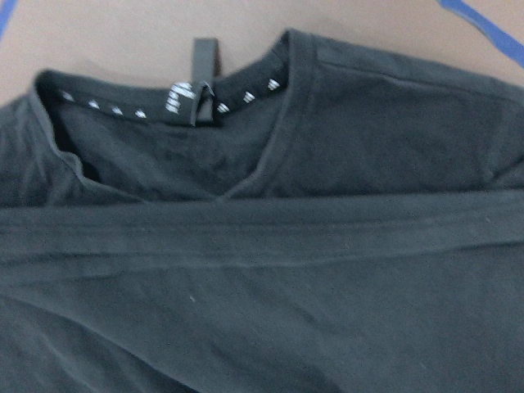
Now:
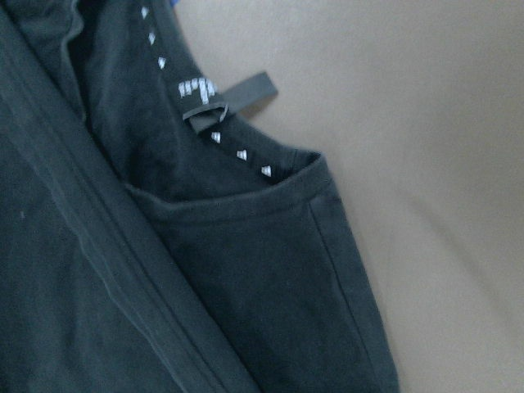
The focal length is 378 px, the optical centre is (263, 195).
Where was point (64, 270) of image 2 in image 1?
out of view
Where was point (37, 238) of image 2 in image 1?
out of view
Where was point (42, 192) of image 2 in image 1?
out of view
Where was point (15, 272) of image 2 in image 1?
out of view
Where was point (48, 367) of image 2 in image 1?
out of view
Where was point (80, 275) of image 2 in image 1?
out of view
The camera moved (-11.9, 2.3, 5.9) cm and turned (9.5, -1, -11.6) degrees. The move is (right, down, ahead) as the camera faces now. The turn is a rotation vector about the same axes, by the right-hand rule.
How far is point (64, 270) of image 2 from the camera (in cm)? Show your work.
In image 1: out of view, so can't triangulate
Estimated depth ≈ 26.1 cm
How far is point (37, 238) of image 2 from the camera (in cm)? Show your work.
In image 1: out of view, so can't triangulate
Estimated depth ≈ 26.5 cm
